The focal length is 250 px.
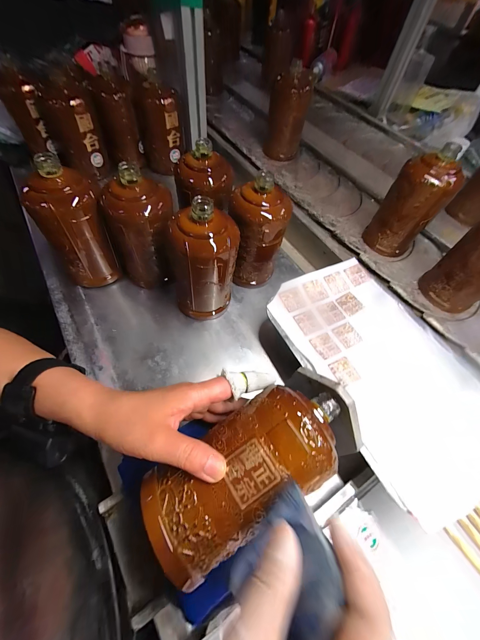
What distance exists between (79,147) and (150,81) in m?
0.191

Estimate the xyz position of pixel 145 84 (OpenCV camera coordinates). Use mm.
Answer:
(-189, -473, 509)

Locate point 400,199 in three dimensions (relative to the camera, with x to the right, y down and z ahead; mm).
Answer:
(282, -212, 446)

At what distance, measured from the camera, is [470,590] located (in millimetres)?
266

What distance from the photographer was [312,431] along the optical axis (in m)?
0.199

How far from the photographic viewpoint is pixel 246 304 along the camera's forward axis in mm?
440

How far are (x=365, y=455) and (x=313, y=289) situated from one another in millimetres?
235

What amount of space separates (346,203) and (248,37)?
6.014 feet

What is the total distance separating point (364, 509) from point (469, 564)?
0.384 ft

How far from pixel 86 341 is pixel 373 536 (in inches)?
16.95

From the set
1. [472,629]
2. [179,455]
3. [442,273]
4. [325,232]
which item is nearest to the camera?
[179,455]

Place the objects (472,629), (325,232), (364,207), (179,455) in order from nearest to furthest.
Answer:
(179,455)
(472,629)
(325,232)
(364,207)

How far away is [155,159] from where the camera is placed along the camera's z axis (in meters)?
0.596

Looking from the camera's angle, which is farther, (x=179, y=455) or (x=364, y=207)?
(x=364, y=207)

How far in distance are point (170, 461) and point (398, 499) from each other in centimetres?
23.1

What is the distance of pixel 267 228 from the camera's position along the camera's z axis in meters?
0.353

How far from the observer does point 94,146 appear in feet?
1.720

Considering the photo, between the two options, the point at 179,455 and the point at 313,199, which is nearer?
the point at 179,455

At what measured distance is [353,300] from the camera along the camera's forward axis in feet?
1.327

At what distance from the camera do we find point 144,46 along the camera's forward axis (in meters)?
0.481

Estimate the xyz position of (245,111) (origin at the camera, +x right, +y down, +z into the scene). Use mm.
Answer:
(17, -603, 734)

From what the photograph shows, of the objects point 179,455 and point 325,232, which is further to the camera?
point 325,232

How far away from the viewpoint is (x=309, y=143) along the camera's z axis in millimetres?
672
